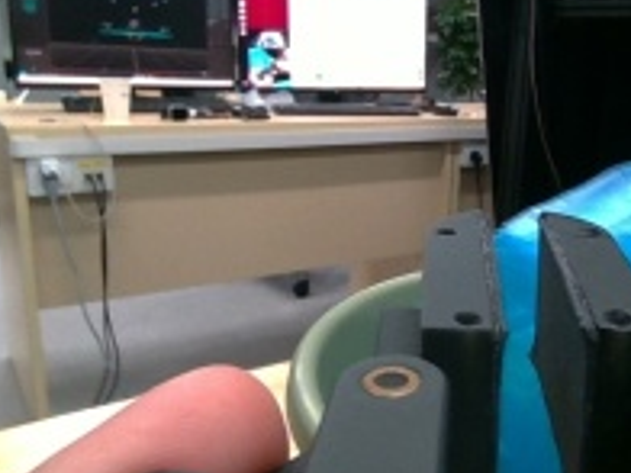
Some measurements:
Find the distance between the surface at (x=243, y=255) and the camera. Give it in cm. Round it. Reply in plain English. Looking through the camera, the surface at (x=243, y=255) is about 187 centimetres away.
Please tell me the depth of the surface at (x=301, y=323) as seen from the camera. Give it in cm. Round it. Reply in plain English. From the viewpoint of this photo, the surface at (x=301, y=323) is 245 centimetres away.
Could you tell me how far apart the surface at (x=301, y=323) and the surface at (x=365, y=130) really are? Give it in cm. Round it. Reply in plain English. A straight line from the surface at (x=301, y=323) to the surface at (x=365, y=130) would be 80 centimetres long.
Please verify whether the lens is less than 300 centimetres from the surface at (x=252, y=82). yes
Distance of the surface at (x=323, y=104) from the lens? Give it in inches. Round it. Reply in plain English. The surface at (x=323, y=104) is at a depth of 88 inches.
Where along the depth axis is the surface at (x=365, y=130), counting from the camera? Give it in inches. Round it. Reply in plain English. The estimated depth of the surface at (x=365, y=130) from the camera is 76 inches.
